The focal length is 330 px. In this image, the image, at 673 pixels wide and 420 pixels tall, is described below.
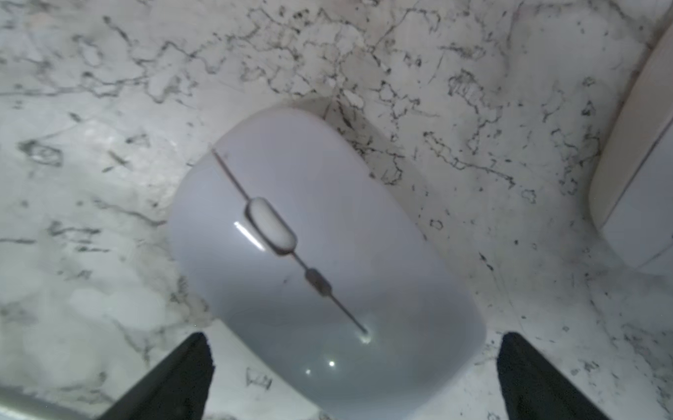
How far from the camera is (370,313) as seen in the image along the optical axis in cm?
9.3

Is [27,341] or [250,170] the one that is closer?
[250,170]

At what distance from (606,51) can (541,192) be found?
0.167ft

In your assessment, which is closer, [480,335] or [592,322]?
[480,335]

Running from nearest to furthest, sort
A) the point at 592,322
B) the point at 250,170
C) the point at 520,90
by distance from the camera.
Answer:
the point at 250,170 → the point at 520,90 → the point at 592,322

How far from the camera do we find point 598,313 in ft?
0.441

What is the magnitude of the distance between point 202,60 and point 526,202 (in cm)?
11.7

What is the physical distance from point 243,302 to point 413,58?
8.4 centimetres

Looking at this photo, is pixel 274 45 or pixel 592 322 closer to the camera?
pixel 274 45

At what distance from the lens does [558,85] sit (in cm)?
10.7

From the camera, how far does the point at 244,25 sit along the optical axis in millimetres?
95

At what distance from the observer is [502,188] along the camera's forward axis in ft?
0.379

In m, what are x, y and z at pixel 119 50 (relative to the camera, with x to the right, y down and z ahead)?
(-0.061, -0.043, 0.094)

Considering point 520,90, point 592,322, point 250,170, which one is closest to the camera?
point 250,170

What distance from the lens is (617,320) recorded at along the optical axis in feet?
0.447

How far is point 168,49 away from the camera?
9.5cm

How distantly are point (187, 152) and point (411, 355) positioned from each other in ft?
0.283

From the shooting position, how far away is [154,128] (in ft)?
0.330

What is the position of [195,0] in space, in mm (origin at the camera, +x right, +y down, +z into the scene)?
(-40, -56, 92)

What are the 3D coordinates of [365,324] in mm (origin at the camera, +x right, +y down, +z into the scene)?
(8, 28, 94)

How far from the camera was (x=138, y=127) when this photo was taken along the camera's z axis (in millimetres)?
100

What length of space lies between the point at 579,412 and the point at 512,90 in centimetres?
8.6

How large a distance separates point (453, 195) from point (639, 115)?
64 mm
